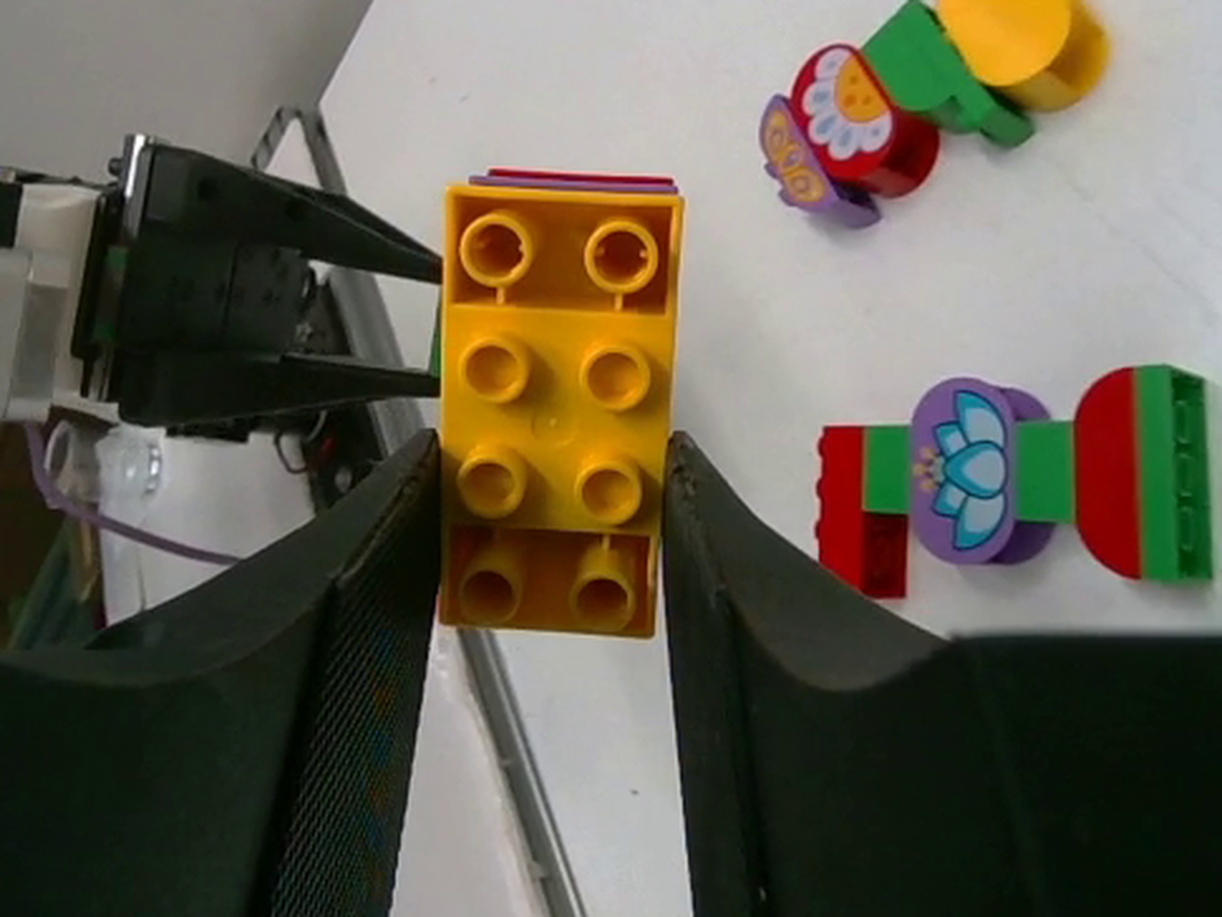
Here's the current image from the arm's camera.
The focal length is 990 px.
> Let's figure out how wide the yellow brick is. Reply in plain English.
From the image, the width of the yellow brick is estimated at 3.1 centimeters.
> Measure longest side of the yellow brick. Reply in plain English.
The longest measurement of the yellow brick is around 6.4 centimeters.
